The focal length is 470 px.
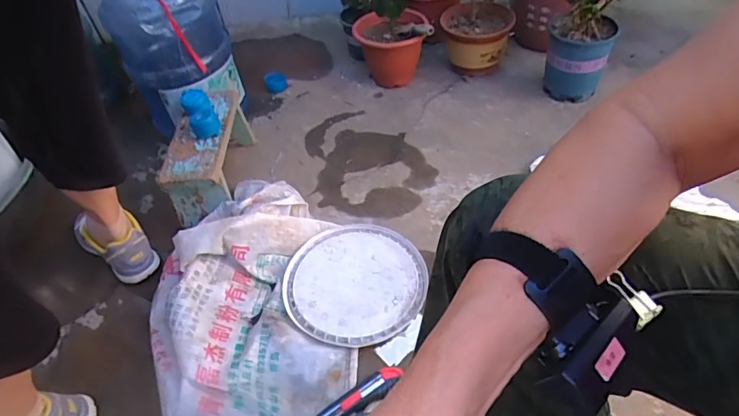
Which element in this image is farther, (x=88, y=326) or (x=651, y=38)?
(x=651, y=38)

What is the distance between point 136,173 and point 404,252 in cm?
71.6

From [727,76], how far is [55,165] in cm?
81.2

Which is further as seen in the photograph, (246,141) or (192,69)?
(246,141)

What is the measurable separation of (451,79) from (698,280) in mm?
1075

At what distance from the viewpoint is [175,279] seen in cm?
82.2

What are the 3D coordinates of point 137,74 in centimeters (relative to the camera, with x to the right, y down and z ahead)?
(-52.4, -30.2, 106.4)

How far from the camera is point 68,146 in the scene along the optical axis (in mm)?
696

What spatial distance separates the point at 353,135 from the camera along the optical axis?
47.08 inches

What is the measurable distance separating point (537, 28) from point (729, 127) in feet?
3.883

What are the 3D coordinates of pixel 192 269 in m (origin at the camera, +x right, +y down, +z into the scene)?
(-0.308, 0.106, 0.817)

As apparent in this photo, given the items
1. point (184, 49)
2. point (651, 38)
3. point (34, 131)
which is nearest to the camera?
point (34, 131)

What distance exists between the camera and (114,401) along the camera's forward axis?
2.529 ft

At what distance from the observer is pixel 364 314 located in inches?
31.86

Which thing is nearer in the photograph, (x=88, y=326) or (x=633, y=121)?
(x=633, y=121)

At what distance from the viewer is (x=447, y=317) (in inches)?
9.55

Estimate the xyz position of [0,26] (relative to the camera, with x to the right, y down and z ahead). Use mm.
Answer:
(-454, -223, 579)

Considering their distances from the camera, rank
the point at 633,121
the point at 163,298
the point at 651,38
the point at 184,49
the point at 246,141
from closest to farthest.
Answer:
the point at 633,121
the point at 163,298
the point at 184,49
the point at 246,141
the point at 651,38

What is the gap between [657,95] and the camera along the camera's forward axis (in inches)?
10.41

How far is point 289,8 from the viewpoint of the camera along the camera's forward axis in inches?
61.78

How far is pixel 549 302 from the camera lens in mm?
242

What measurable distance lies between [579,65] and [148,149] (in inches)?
42.36

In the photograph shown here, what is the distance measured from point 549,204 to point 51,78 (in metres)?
0.664
